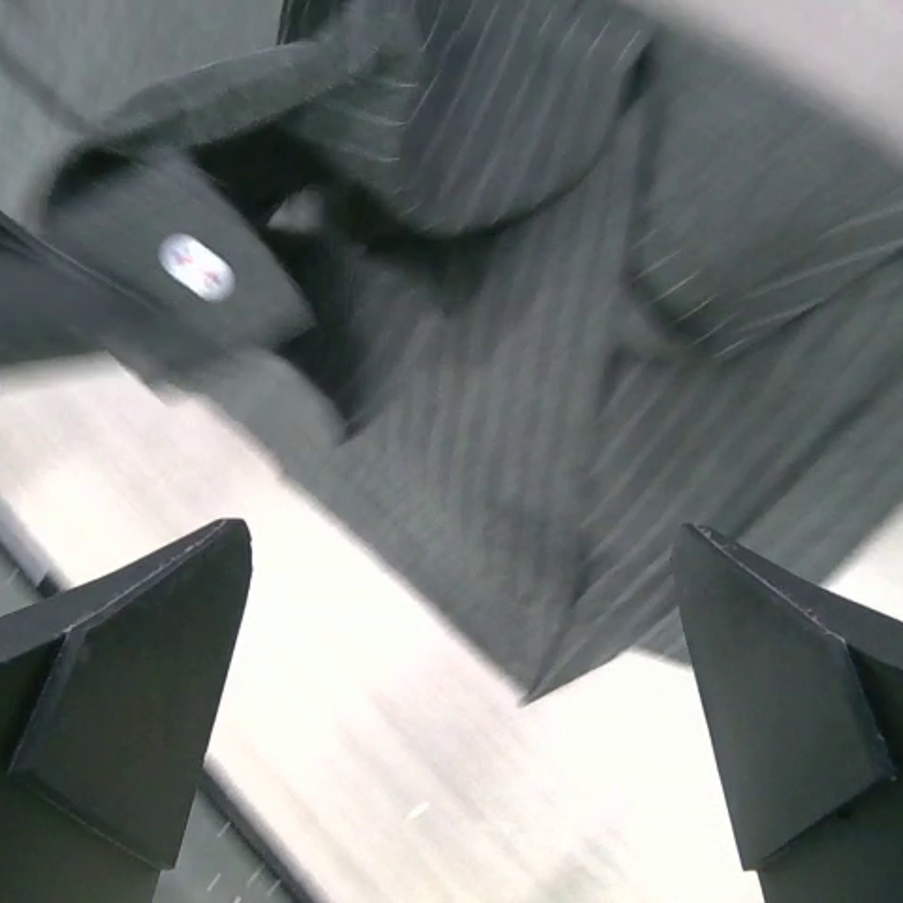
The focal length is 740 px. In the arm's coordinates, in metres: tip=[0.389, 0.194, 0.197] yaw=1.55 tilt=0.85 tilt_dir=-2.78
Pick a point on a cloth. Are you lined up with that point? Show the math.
Cloth: at (584, 292)
Spot straight below the gripper: (625, 456)
Offset right in the picture: about -0.017 m
Offset up in the picture: about 0.068 m
Picture right, in the arm's axes = (cos(yaw), sin(yaw)) = (cos(1.55), sin(1.55)) = (0.021, 1.000)
Picture up, in the arm's axes = (-sin(yaw), cos(yaw)) = (-1.000, 0.021)
Move = offset right * picture right + offset up * picture up = -0.017 * (0.021, 1.000) + 0.068 * (-1.000, 0.021) = (-0.068, -0.016) m
New position = tip + move = (0.389, 0.194) + (-0.068, -0.016) = (0.321, 0.178) m
Distance to move = sqrt((-0.068)^2 + (-0.016)^2) = 0.070 m
Lined up (within 0.02 m)? 0.070 >= 0.02, so no
